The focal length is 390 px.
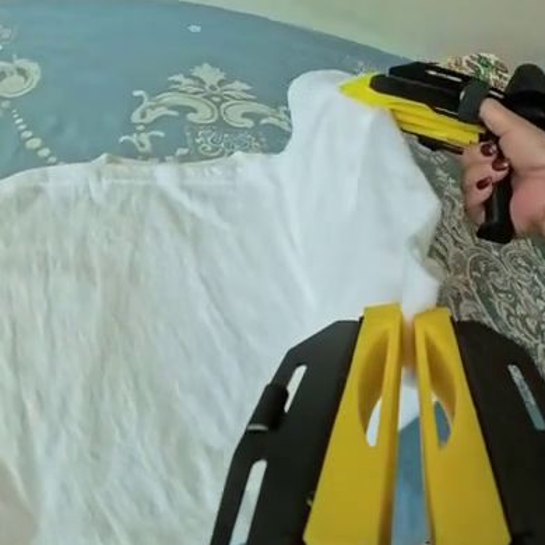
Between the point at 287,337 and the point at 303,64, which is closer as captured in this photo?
the point at 287,337

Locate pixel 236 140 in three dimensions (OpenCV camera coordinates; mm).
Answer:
(-66, -217, 654)

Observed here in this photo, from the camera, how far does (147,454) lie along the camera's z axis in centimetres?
33.1

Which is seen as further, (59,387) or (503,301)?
(503,301)

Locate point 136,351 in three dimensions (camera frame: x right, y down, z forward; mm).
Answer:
(-140, 74, 392)

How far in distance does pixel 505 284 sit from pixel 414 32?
95.3 centimetres

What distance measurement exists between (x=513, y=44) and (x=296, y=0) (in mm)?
855

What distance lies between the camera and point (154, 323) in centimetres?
41.6

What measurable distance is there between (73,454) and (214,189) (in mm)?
374

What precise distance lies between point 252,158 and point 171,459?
44.4 centimetres

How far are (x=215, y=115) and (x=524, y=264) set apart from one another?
0.67 metres

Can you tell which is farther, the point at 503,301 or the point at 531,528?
the point at 503,301

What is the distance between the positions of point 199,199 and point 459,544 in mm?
525

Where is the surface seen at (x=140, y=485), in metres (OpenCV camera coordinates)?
(-0.127, 0.176, 0.312)

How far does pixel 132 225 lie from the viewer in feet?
1.59

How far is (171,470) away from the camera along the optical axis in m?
0.33

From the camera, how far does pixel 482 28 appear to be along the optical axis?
112.1 centimetres

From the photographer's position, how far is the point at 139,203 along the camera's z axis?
508 mm

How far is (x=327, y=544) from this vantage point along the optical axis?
5.6 cm

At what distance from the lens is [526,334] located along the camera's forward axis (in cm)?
56.8

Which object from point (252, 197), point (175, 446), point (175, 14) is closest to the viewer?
point (175, 446)

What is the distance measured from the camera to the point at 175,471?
12.91 inches

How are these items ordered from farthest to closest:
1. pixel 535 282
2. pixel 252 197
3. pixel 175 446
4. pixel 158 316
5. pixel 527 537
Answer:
1. pixel 535 282
2. pixel 252 197
3. pixel 158 316
4. pixel 175 446
5. pixel 527 537
